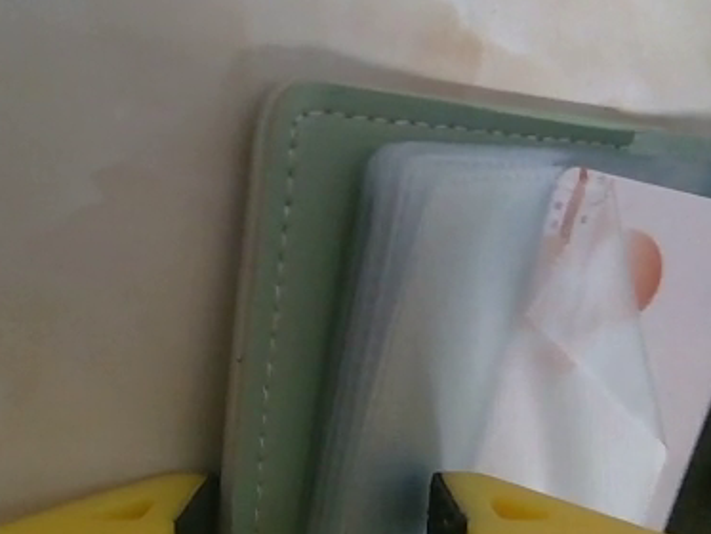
Say the depth of the green card holder near [294, 338]. [millimetres]
87 millimeters.
Looking at this photo, what's the depth of pixel [628, 502]? [millimetres]
120 millimeters.
Can you tell how much farther the camera is from pixel [681, 298] than from pixel [65, 405]? [millimetres]
30 millimeters.
please estimate depth for pixel [378, 367]
[millimetres]
93 millimeters.
Give me the depth of pixel [119, 199]. [millimetres]
74 millimeters.
